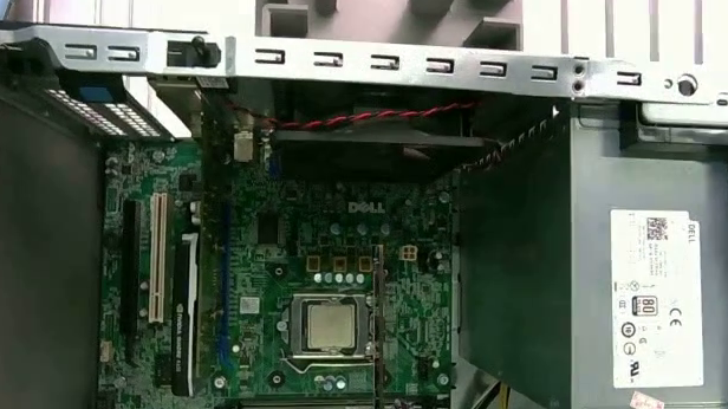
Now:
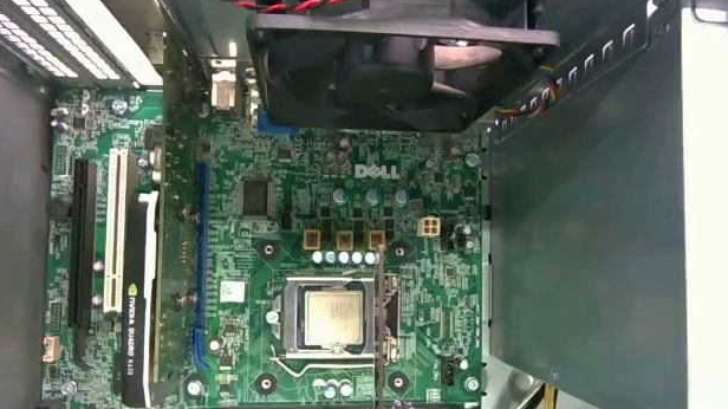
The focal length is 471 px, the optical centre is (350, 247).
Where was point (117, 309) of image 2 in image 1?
[159, 320]
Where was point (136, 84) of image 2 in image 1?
[172, 139]
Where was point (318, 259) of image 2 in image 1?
[318, 279]
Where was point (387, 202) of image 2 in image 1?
[374, 233]
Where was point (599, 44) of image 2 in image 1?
[527, 126]
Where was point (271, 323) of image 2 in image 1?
[281, 330]
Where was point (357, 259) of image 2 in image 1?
[350, 279]
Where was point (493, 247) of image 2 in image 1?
[461, 268]
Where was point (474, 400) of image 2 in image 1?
[445, 392]
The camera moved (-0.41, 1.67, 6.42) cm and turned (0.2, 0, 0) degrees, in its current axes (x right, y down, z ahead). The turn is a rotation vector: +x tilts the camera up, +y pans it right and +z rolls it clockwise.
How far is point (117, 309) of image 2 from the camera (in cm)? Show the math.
Same point in image 1: (159, 320)
Lens distortion: small
With the camera's turn undone = (159, 320) rotated by (-0.2, 0, 0) degrees = (159, 322)
Shift in x = 159 - 117 = 42 px
Pixels from centre = 159 - 350 = -191 px
Depth = (focal length * move right - pixels from centre * move ahead) / shift = (471 * (-0.41) - (-191) * 6.42) / 42 = (-193.11 - (-1226.22)) / 42 = 1033.11 / 42 = 24.6 cm
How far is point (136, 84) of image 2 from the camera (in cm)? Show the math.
Same point in image 1: (172, 139)
Lens distortion: small
With the camera's turn undone = (172, 139) rotated by (-0.2, 0, 0) degrees = (172, 141)
Shift in y = 141 - 84 = 57 px
Pixels from centre = 141 - 247 = -106 px
Depth = (focal length * move down - pixels from centre * move ahead) / shift = (471 * 1.67 - (-106) * 6.42) / 57 = (786.57 - (-680.52)) / 57 = 1467.09 / 57 = 25.7 cm
